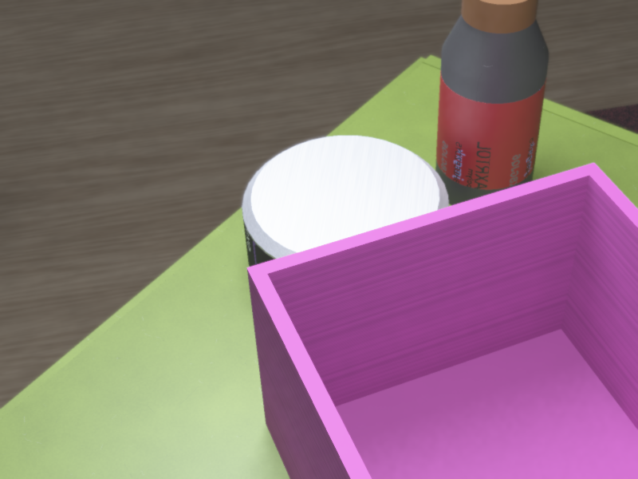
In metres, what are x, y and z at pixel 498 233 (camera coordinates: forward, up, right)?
(0.362, 0.002, 0.062)

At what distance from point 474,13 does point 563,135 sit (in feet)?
0.388

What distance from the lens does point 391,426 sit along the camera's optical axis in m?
0.384

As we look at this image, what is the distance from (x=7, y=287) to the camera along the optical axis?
200.3 centimetres

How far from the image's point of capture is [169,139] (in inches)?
91.07

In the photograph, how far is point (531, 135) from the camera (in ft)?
1.464

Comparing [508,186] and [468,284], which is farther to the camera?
[508,186]

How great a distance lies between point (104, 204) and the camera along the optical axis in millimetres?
2164

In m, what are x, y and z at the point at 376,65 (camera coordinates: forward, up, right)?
(2.487, 0.411, 0.137)

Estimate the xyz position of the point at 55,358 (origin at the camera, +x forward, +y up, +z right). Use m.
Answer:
(1.870, -0.211, -0.470)

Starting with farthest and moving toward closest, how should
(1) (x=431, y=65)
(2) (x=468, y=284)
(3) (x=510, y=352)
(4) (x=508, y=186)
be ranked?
(1) (x=431, y=65)
(4) (x=508, y=186)
(3) (x=510, y=352)
(2) (x=468, y=284)

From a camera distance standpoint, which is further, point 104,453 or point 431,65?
point 431,65

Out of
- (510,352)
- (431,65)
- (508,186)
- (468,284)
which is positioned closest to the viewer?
(468,284)

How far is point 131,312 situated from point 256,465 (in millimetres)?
94

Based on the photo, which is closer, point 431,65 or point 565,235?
point 565,235

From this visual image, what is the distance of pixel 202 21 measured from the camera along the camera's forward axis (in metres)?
2.655

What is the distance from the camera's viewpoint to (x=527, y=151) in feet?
1.479

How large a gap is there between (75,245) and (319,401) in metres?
1.849

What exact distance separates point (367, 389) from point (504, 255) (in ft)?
0.239

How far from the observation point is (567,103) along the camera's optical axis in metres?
2.354

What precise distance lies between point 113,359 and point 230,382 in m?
0.049

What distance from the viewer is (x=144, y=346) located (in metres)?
0.420

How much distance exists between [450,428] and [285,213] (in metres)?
0.108
